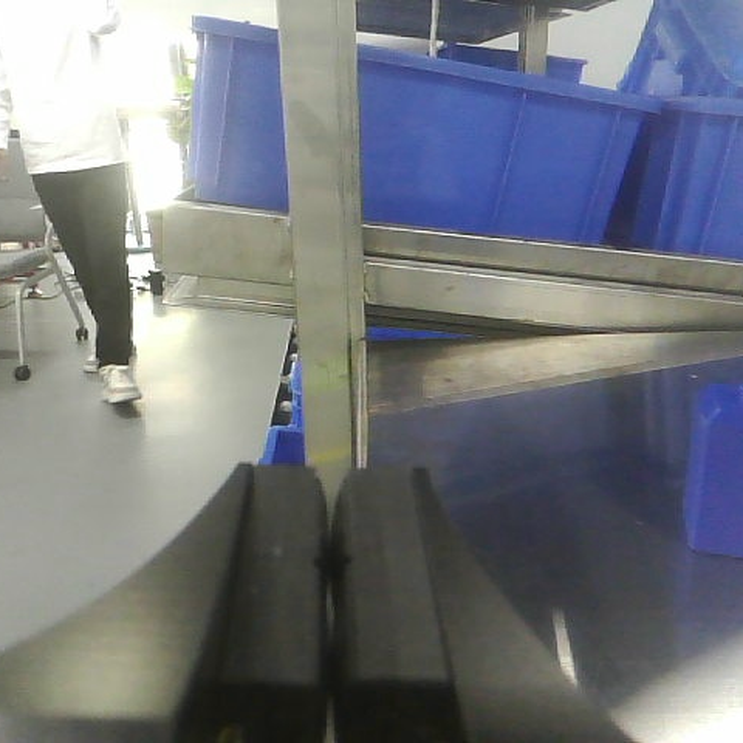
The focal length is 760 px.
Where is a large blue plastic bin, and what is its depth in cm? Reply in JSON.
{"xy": [731, 189], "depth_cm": 74.1}
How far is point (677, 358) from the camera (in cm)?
63.6
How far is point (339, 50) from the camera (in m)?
0.61
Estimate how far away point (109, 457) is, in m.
2.07
